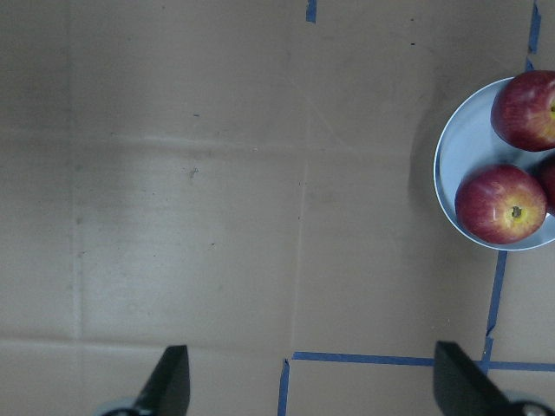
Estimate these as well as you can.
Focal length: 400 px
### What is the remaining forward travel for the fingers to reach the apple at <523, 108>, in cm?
22.2 cm

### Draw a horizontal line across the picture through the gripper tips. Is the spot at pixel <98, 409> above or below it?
below

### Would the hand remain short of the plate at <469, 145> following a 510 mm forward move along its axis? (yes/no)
no

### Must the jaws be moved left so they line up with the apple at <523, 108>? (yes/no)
no

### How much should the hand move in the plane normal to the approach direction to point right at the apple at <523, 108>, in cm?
right: 20.9 cm, then up: 12.7 cm

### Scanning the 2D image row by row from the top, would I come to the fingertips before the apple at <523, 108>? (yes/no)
no

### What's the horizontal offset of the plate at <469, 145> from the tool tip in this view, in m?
right: 0.189 m

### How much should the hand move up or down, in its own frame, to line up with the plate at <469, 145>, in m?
up: 0.098 m

